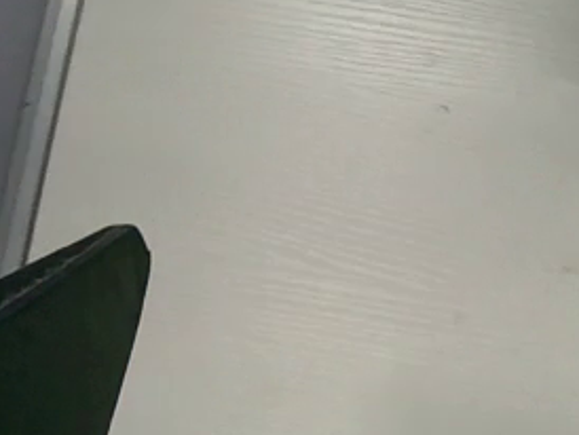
Query: More than 0.7 m between the camera and the point at (172, 34)?
Result: No
Query: Depth estimate for the point at (465, 376), please.
Result: Around 0.417 m
Query: distance camera the point at (290, 102)
Result: Around 0.426 m
